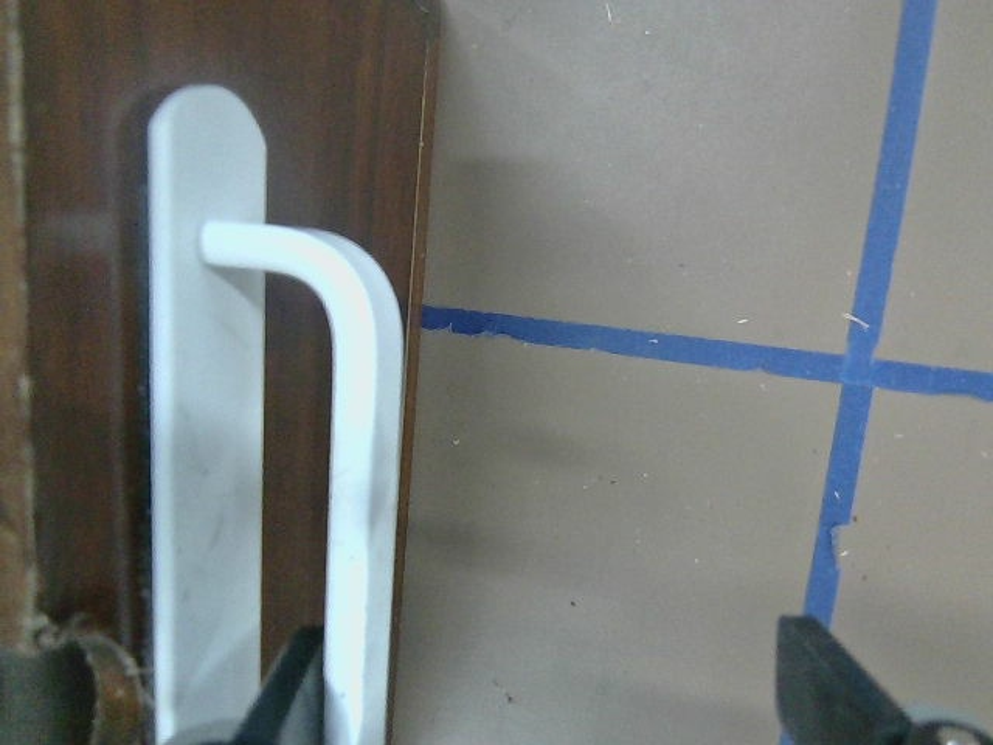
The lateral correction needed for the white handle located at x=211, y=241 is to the left.
